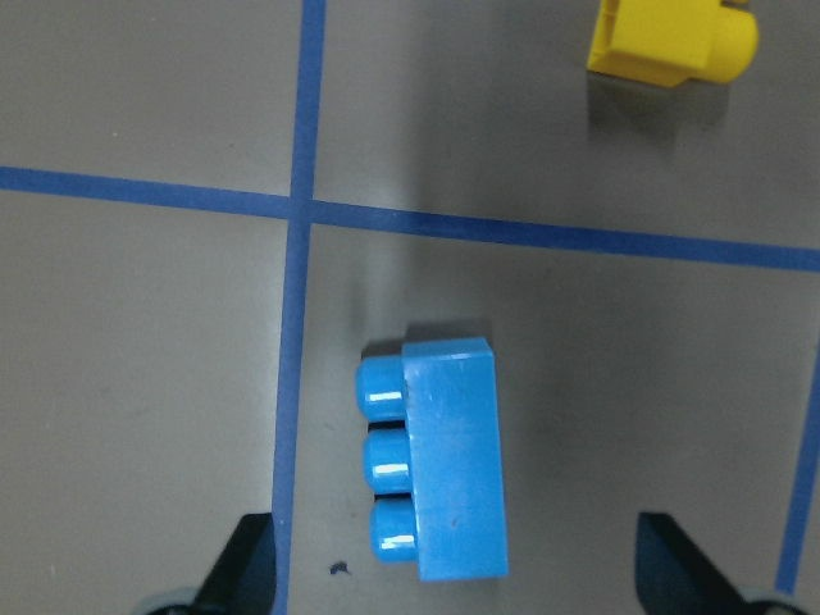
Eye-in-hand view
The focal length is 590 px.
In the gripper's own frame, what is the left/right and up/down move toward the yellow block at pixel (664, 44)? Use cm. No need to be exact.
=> 7 centimeters right; 14 centimeters up
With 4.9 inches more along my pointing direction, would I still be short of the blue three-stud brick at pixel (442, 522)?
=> no
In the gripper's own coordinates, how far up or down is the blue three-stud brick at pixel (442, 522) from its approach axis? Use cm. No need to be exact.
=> 3 centimeters down
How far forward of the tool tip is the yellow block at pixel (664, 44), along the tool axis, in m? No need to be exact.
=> 0.05 meters
